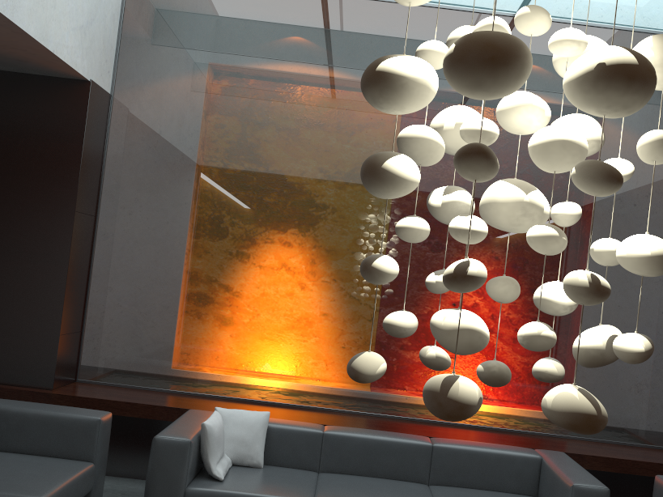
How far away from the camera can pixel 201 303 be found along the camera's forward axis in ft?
19.8

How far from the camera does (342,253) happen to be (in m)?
6.02

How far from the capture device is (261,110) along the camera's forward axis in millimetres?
6093

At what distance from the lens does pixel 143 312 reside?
604cm

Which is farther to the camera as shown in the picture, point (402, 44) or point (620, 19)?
point (402, 44)

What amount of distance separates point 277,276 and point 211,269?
0.55m

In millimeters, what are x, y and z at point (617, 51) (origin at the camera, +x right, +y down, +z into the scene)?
(481, -332, 1200)

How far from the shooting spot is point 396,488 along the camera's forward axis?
15.1 ft

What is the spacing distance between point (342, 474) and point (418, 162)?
3667 mm

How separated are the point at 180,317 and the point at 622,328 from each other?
12.2 feet

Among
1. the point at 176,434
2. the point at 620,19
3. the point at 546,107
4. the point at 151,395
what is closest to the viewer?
the point at 546,107

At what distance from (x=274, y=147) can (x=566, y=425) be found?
16.7ft

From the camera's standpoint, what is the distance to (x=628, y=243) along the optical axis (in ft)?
4.50

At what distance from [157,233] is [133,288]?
0.50 meters

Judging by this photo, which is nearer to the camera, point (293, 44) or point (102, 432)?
point (102, 432)

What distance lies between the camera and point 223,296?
19.8ft

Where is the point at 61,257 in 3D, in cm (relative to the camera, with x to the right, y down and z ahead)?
(-207, 7, 560)

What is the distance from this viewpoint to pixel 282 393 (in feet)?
19.6

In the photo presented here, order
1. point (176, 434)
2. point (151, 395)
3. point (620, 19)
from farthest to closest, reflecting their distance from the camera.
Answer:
point (151, 395) > point (620, 19) > point (176, 434)

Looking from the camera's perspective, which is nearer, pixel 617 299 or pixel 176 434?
pixel 176 434

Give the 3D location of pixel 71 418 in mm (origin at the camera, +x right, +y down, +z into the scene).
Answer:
(-1632, 1067, 4549)

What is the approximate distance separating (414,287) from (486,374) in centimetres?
445

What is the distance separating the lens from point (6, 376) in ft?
18.3
